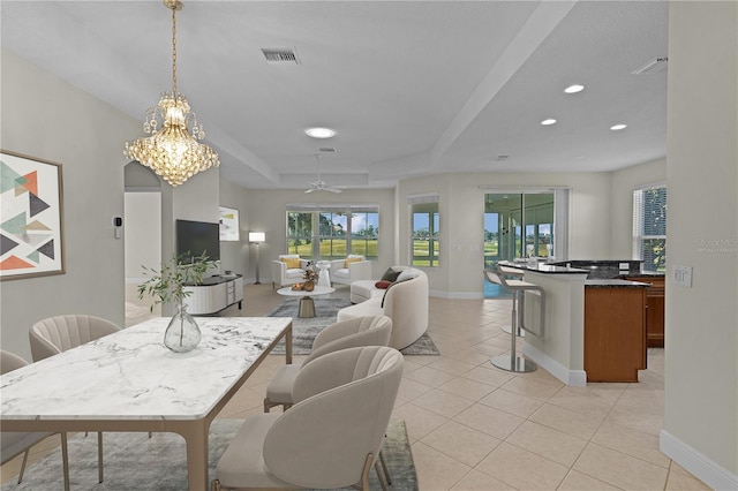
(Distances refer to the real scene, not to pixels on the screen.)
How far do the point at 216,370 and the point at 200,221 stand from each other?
466 centimetres

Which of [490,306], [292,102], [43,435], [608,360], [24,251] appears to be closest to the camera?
[43,435]

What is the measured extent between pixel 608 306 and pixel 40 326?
4.07 meters

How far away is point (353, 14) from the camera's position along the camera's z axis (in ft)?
8.09

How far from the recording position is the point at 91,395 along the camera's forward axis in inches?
47.9

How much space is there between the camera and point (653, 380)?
321 cm

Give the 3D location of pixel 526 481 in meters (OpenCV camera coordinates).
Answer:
(0.83, 1.25, 1.88)

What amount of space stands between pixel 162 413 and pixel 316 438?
0.49 m

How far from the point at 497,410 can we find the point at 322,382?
167cm

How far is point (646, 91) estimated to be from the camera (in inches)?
132

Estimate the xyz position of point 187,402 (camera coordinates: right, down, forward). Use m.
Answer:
(-0.59, 0.51, 1.17)

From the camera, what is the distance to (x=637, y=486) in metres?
1.84

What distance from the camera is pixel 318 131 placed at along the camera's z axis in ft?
16.9

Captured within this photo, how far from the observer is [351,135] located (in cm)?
548

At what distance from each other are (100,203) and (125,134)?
85 centimetres

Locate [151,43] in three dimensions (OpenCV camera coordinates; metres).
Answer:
(-1.74, -1.62, 2.85)

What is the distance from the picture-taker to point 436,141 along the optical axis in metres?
5.87

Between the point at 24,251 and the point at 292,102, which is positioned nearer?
the point at 24,251

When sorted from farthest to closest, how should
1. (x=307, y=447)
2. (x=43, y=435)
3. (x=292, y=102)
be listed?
(x=292, y=102) → (x=43, y=435) → (x=307, y=447)

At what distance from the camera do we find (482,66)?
3.21 meters

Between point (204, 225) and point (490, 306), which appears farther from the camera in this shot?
point (490, 306)

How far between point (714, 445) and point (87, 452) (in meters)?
3.42
